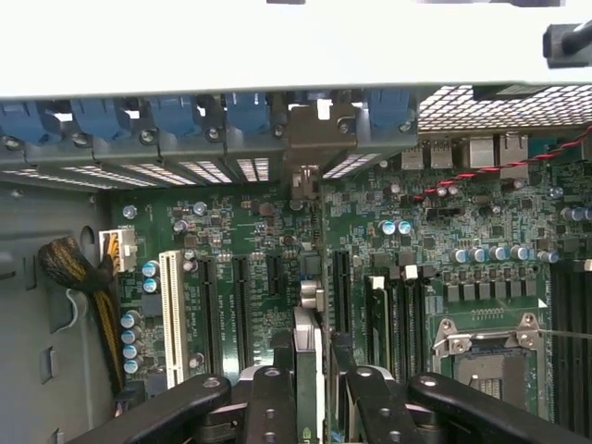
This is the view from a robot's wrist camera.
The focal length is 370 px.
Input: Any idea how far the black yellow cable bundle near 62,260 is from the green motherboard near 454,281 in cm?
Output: ~21.5 centimetres
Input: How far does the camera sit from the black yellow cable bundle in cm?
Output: ~14.9 centimetres
